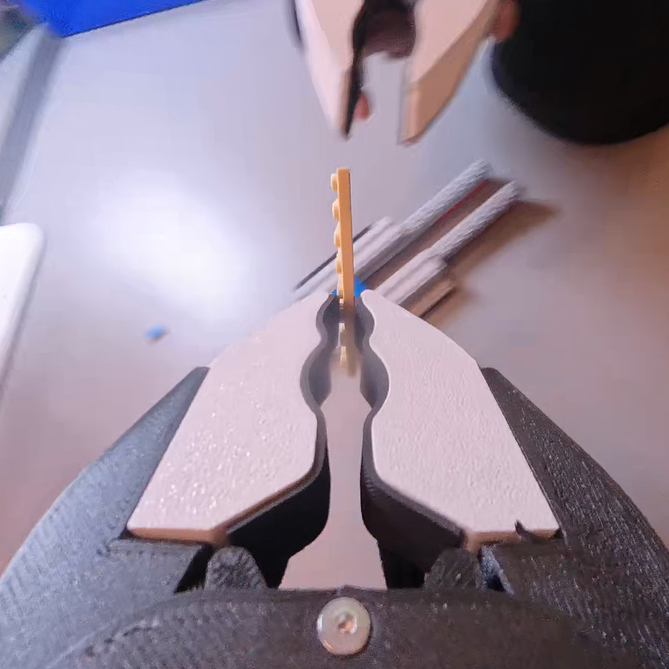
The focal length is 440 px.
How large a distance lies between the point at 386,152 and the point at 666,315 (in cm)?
18.9

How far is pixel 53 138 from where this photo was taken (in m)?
0.408

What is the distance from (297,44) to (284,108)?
6.9 cm

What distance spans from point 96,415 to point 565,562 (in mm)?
293

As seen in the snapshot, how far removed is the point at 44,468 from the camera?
0.283 meters

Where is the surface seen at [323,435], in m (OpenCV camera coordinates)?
(-0.002, 0.018, 0.080)

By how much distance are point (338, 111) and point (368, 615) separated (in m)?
0.160

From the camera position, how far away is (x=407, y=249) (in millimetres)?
261

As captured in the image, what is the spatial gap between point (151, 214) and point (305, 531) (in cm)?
31.9

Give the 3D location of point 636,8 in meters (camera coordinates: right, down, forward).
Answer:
(0.178, -0.192, 0.248)

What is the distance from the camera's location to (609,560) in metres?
0.060

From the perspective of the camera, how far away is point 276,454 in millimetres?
76

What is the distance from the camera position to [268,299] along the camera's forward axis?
0.912ft

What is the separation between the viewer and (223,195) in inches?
12.64

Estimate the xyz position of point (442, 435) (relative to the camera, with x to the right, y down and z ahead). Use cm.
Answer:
(2.0, 1.8, 7.9)

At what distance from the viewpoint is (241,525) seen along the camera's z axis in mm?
65

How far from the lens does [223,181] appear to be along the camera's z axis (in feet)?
1.069
